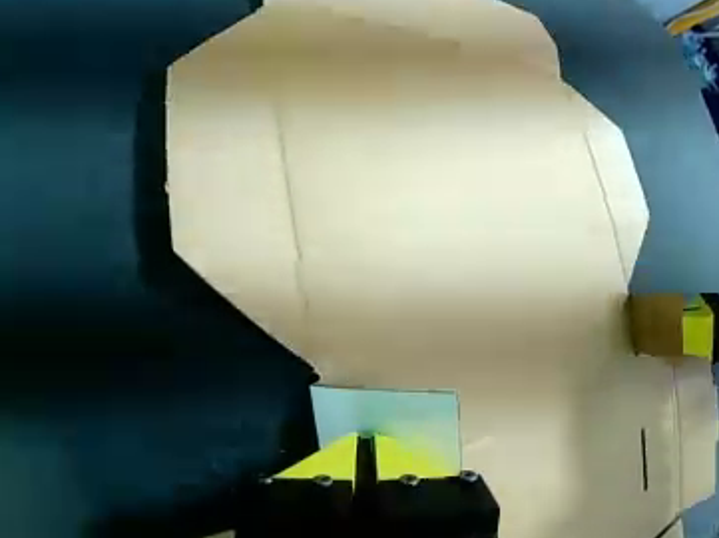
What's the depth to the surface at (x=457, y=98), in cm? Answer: 17.1cm.
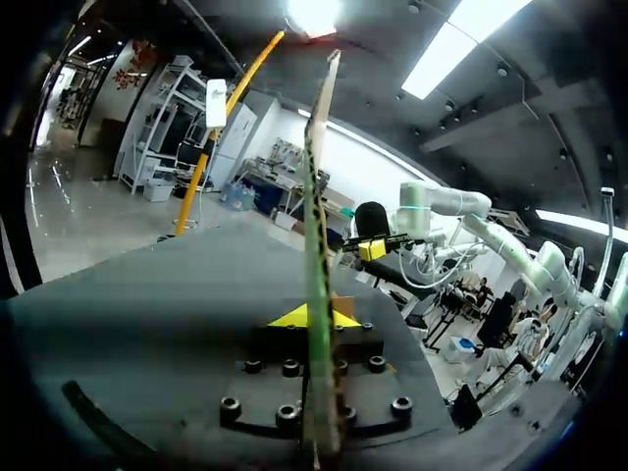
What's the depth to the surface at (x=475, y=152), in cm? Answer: 309.2cm.
